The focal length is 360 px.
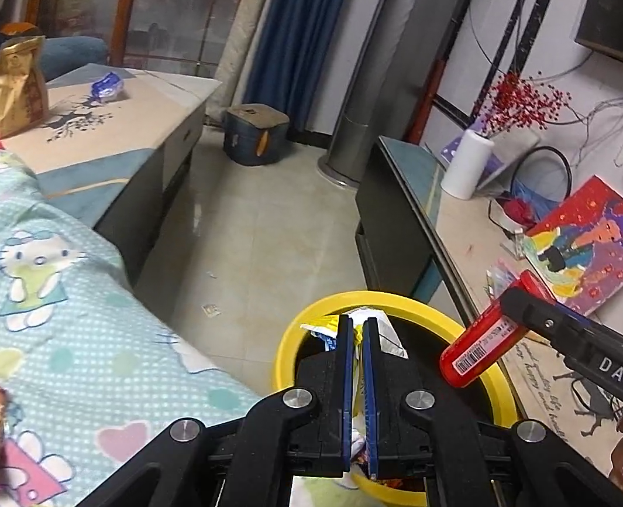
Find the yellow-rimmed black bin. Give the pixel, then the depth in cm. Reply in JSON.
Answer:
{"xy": [295, 329], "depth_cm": 36.1}

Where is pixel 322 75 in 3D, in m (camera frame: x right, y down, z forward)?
(0.042, -1.015, 1.880)

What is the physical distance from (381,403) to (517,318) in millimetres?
146

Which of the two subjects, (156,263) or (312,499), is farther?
(156,263)

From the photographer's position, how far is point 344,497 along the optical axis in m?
0.192

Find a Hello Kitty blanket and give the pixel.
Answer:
(38, 323)

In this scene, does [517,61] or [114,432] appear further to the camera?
[517,61]

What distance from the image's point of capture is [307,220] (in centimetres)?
150.1

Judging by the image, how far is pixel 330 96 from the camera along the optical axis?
195.9 cm

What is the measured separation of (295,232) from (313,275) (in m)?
0.245

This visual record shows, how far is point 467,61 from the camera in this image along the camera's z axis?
1398mm

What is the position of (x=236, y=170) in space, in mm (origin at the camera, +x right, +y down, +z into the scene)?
(-370, -397, 1681)

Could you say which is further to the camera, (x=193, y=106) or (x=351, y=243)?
(x=351, y=243)

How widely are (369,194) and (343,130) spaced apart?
0.639 m

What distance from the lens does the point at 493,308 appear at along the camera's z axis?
0.701 ft

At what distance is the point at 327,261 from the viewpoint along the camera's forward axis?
1.311 metres

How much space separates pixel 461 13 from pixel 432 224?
1392 millimetres

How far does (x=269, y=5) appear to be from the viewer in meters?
1.526

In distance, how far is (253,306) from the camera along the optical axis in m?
1.061
